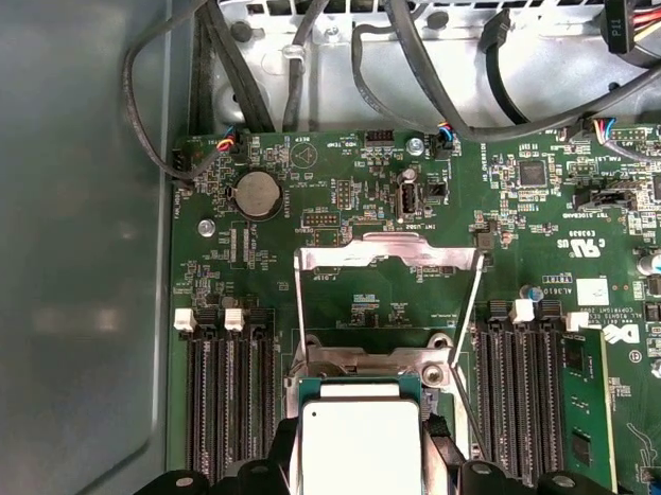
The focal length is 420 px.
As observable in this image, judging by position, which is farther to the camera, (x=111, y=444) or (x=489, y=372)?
(x=489, y=372)

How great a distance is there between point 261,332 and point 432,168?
10.3 centimetres

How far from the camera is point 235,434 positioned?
0.175 meters

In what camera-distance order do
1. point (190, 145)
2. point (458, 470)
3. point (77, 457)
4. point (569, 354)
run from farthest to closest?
point (190, 145) → point (569, 354) → point (77, 457) → point (458, 470)

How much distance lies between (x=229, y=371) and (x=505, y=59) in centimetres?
19.8

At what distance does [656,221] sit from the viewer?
0.183 metres

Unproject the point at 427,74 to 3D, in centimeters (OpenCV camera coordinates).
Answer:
(3.2, -5.7, 14.0)

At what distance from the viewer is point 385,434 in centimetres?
13.5

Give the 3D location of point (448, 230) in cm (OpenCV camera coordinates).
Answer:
(5.2, -0.7, 18.5)

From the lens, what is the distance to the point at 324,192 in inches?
7.45

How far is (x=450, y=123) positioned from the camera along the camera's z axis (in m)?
0.165

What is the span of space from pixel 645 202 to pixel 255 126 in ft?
0.591

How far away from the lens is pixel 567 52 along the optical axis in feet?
0.689

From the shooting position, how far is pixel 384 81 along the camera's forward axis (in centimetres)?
21.1

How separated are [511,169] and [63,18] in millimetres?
175

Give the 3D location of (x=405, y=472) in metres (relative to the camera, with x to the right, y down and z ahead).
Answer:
(0.024, 0.072, 0.132)

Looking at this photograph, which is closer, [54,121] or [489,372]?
[54,121]

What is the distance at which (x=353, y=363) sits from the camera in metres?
0.174

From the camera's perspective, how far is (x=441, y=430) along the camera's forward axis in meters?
0.130

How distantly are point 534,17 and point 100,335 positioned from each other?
23.7cm

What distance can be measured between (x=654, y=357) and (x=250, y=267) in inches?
6.93

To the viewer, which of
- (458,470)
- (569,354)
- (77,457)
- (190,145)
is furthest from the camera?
(190,145)

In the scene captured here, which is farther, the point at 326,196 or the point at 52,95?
the point at 326,196
